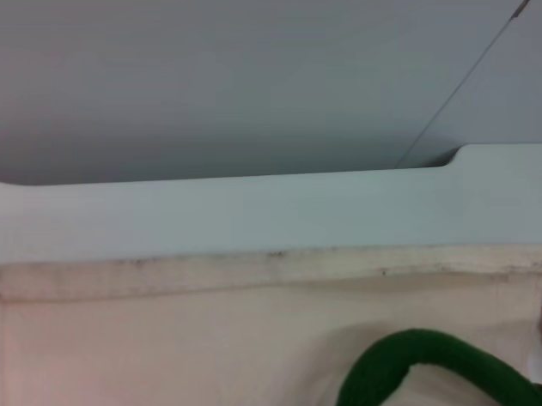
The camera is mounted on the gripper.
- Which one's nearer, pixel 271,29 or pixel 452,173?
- pixel 271,29
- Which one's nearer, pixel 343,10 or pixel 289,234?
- pixel 343,10
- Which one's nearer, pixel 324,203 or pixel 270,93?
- pixel 270,93
